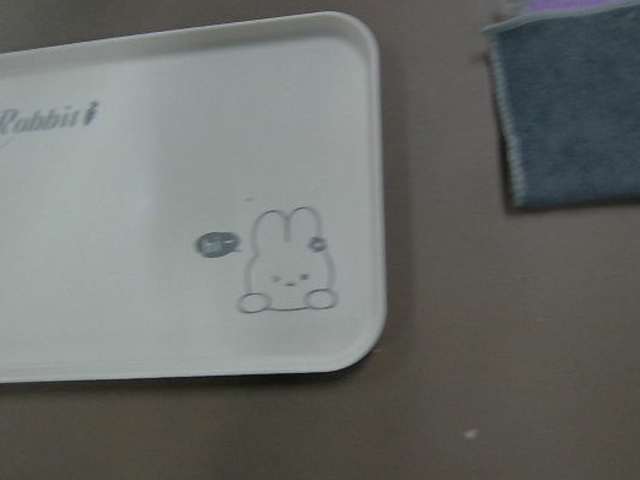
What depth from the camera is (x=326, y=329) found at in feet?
1.091

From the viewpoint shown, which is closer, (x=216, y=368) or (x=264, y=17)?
(x=216, y=368)

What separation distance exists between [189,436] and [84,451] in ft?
0.225

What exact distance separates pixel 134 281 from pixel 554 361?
25.6cm

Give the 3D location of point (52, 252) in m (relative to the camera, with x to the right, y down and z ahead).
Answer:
(-0.175, 0.008, 0.378)

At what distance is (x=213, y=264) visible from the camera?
1.163 ft

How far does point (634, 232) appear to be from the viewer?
0.312m

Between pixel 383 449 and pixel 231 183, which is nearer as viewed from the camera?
pixel 383 449

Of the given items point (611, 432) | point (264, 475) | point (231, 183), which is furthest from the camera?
point (231, 183)

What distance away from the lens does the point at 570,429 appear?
11.72 inches

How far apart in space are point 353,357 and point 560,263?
129 mm

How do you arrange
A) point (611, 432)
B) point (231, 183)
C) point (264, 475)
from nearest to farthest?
1. point (611, 432)
2. point (264, 475)
3. point (231, 183)

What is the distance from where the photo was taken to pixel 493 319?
0.317m

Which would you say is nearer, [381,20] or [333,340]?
[333,340]

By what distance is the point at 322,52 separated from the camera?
368 millimetres

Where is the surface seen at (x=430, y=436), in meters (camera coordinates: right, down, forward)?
(0.062, 0.110, 0.311)

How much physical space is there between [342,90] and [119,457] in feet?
0.863

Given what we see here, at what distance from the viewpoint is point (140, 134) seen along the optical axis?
1.254 feet

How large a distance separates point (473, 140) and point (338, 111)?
0.280 feet

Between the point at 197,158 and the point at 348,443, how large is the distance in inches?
7.87

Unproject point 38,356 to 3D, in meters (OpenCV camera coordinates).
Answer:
(-0.178, 0.074, 0.365)

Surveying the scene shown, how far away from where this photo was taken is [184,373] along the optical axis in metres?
0.334

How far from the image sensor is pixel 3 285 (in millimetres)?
380
